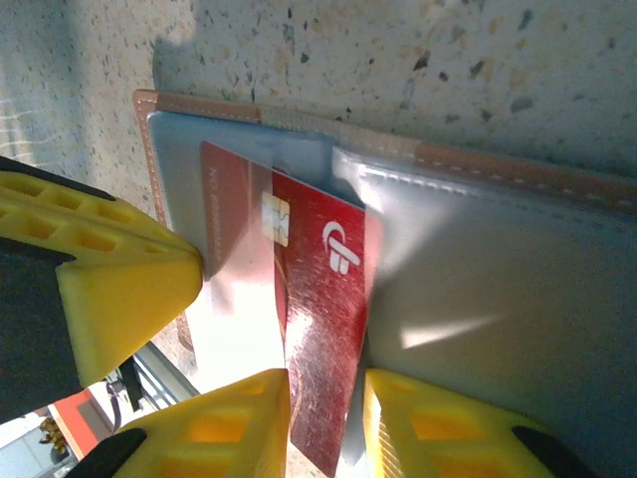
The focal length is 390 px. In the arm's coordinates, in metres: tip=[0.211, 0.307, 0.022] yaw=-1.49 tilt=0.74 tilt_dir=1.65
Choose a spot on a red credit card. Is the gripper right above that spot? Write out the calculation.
Red credit card: at (329, 290)
Where the gripper would land: (334, 380)
Offset right in the picture ~ -0.002 m
Offset up in the picture ~ 0.025 m
Picture right, in the arm's axes = (cos(yaw), sin(yaw)) = (cos(-1.49), sin(-1.49)) = (0.081, -0.997)
Picture up, in the arm's axes = (-sin(yaw), cos(yaw)) = (0.997, 0.081)
Move = offset right * picture right + offset up * picture up = -0.002 * (0.081, -0.997) + 0.025 * (0.997, 0.081) = (0.025, 0.004) m
New position = tip + move = (0.211, 0.307) + (0.025, 0.004) = (0.236, 0.311) m
Distance to move = sqrt(0.025**2 + 0.004**2) = 0.025 m
Lined up (within 0.02 m)? 0.025 >= 0.02, so no
